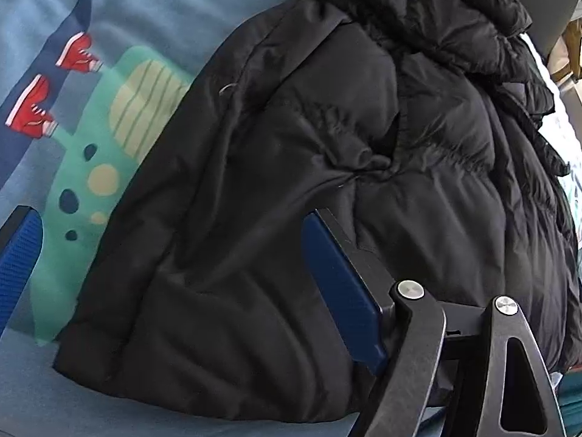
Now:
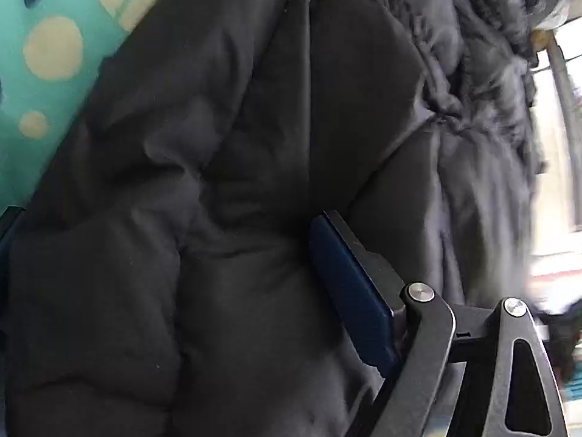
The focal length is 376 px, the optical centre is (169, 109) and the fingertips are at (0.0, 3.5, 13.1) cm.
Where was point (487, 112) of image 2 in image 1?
[427, 154]
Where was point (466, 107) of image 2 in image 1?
[396, 158]
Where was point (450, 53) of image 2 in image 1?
[379, 121]
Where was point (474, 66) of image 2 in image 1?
[411, 121]
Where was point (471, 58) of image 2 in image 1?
[408, 116]
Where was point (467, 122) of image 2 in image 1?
[396, 170]
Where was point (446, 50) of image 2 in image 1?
[373, 121]
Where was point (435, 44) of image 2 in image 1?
[358, 121]
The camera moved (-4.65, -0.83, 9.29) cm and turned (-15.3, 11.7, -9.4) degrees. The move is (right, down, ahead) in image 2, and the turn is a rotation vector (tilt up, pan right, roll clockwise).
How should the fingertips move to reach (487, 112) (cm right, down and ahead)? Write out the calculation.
In image 1: (427, 154)
Lens distortion: too large to triangulate
Depth by eye ≈ 14.6 cm
Right of the camera ≈ 16.9 cm
Down from the camera ≈ 0.2 cm
Offset = (right, down, depth) - fingertips = (16.9, 0.2, 14.6) - (0.0, 3.5, 13.1) = (16.9, -3.3, 1.5) cm
Is that point where the fingertips would close? no
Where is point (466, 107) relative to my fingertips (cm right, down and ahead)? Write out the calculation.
In image 1: (396, 158)
Lens distortion: too large to triangulate
Depth by eye ≈ 14.4 cm
Right of the camera ≈ 14.8 cm
Down from the camera ≈ -0.1 cm
Offset = (right, down, depth) - fingertips = (14.8, -0.1, 14.4) - (0.0, 3.5, 13.1) = (14.8, -3.6, 1.3) cm
Is that point where the fingertips would close? no
